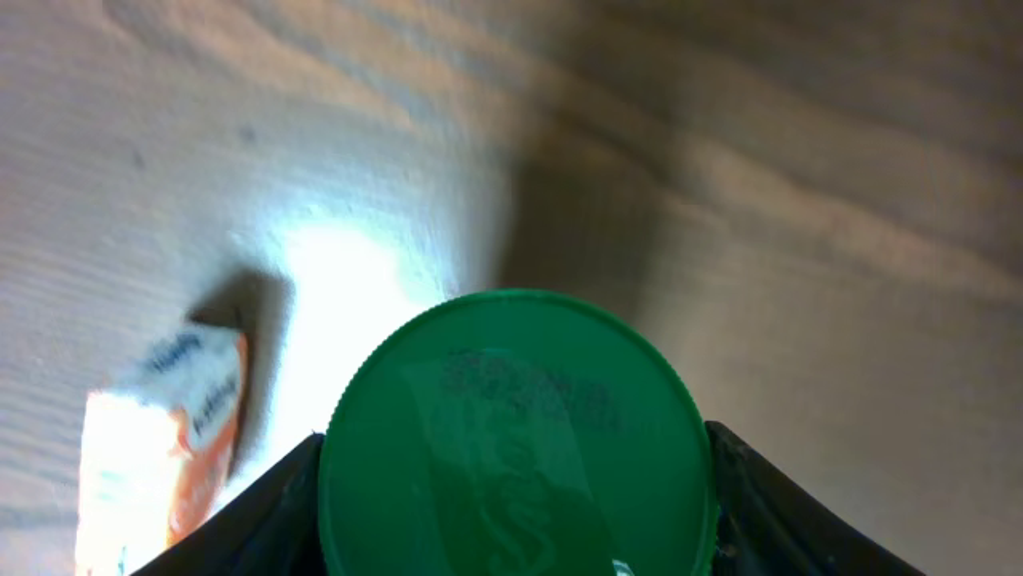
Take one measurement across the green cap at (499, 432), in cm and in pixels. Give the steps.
True size ≈ 6.0 cm
Edges: (326, 432), (704, 432)
Apparent size = 704 - 326 = 378 px
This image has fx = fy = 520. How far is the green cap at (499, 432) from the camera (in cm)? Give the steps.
Depth = focal length · true size / apparent size = 520 · 6.0 / 378 = 8.3 cm
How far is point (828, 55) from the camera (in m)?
0.161
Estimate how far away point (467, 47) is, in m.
0.159
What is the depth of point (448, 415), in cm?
8.0
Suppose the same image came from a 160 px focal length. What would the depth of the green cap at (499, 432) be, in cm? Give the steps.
Depth = focal length · true size / apparent size = 160 · 6.0 / 378 = 2.5 cm
